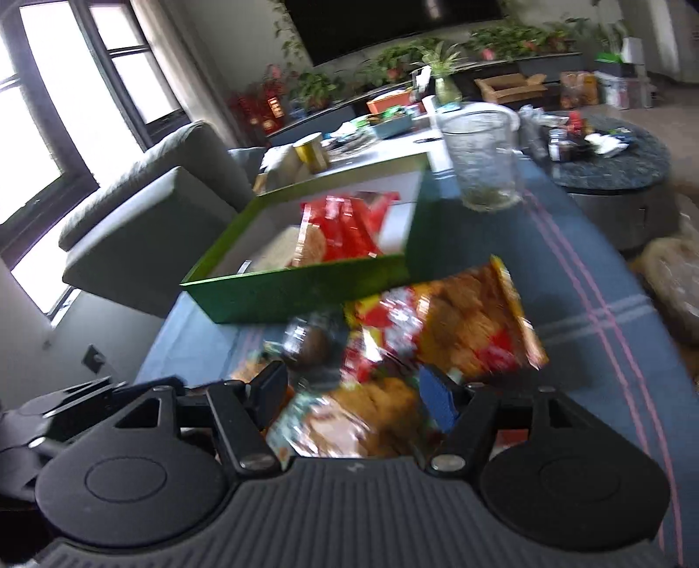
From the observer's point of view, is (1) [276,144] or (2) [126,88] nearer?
(2) [126,88]

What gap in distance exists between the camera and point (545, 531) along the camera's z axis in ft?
0.11

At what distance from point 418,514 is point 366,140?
44.48 inches

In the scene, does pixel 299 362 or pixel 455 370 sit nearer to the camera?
pixel 455 370

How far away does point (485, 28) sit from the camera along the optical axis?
1.69 metres

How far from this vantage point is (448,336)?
19.9cm

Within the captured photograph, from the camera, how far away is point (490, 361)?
0.18m

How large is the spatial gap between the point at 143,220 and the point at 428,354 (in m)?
0.61

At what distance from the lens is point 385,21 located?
1745 millimetres

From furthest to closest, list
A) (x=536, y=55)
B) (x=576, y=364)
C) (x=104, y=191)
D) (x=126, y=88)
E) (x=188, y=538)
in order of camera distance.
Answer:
(x=536, y=55), (x=126, y=88), (x=104, y=191), (x=576, y=364), (x=188, y=538)

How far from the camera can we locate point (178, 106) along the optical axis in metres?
1.84

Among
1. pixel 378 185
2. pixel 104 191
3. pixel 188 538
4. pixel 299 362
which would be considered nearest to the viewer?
pixel 188 538

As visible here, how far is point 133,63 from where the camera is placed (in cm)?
141.4

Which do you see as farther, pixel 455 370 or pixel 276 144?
pixel 276 144

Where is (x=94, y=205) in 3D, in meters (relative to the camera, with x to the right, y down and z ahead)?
(-0.634, -0.211, 0.586)

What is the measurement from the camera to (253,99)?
2102 mm

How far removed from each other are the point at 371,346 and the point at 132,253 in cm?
67.4

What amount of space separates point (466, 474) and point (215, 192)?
29.03 inches

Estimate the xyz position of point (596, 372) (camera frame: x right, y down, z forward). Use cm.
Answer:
(16.2, 5.4, 16.6)

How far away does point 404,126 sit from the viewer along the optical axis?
95.7cm

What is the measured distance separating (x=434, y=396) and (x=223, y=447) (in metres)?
0.07

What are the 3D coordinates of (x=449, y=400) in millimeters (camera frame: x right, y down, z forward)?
(30, 33, 92)

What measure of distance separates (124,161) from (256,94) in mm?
1208
